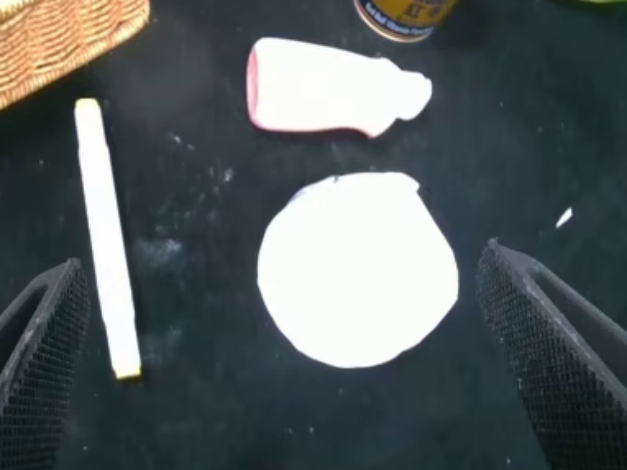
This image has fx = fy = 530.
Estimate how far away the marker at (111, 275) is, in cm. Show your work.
Real size ≈ 15.3 cm
Edge pixels: (84, 98), (128, 379)
Size in the image = √((128 - 84)² + (379 - 98)²) = 284 px
Depth = focal length · real size / size in the image = 530 · 15.3 / 284 = 28.6 cm
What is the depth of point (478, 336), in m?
0.32
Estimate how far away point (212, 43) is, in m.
0.33
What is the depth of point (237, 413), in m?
0.27
